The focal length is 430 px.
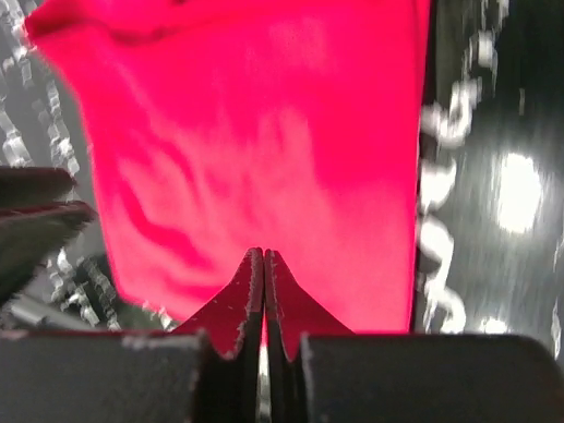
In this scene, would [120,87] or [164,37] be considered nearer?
[164,37]

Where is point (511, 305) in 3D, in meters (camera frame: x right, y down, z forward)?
(0.107, 0.044, 0.202)

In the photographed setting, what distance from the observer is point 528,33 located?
0.493 feet

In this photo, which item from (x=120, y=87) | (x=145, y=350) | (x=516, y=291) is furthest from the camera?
(x=120, y=87)

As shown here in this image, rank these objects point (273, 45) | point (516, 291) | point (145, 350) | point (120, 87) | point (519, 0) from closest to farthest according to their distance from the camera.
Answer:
point (145, 350), point (519, 0), point (273, 45), point (516, 291), point (120, 87)

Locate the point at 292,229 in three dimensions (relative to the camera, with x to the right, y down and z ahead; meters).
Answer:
(0.006, 0.009, 0.227)

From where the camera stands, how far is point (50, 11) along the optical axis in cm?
22.3

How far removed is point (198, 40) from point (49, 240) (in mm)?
113

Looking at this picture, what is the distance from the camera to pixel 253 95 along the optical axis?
7.46 inches

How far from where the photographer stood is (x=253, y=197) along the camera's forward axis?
22.9 centimetres

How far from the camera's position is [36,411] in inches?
1.20

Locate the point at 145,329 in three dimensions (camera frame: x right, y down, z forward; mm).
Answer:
(-124, 107, 386)

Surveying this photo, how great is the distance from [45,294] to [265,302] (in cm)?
45.0

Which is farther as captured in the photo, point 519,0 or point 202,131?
point 202,131

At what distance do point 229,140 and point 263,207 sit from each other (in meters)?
0.042

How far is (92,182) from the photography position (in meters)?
0.318

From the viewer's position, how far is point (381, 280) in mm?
216

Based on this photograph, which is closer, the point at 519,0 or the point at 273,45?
the point at 519,0

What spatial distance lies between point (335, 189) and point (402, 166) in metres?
0.033

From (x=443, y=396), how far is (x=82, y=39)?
239 mm

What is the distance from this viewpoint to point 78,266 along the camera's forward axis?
39.2 centimetres

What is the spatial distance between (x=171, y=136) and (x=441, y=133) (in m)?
0.137

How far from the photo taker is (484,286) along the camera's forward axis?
0.669 feet
